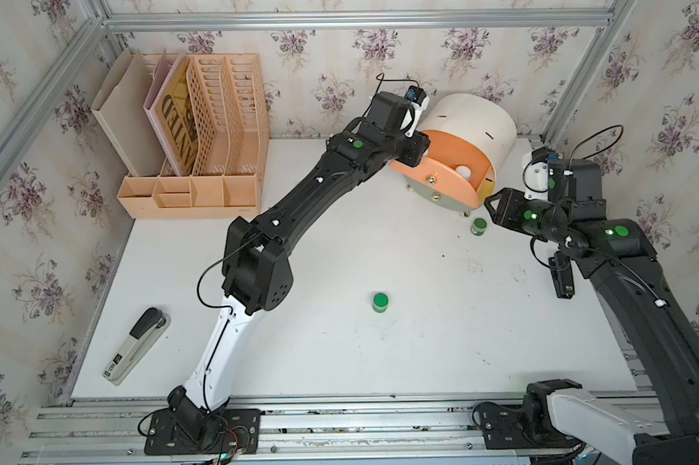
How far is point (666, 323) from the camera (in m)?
0.441
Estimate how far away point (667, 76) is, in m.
0.850
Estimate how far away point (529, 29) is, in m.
1.023
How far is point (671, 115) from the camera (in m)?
0.846
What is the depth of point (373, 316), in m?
0.892
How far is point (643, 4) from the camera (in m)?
0.909
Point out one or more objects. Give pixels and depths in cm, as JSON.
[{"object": "beige desk file organizer", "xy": [214, 129], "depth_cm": 121.7}, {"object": "green paint can near cabinet", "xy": [477, 228], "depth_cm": 100.2}, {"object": "green paint can", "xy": [381, 300], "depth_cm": 88.1}]
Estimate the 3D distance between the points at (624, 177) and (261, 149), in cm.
93.9
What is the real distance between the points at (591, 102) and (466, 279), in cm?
59.0
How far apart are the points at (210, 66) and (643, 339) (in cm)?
104.5
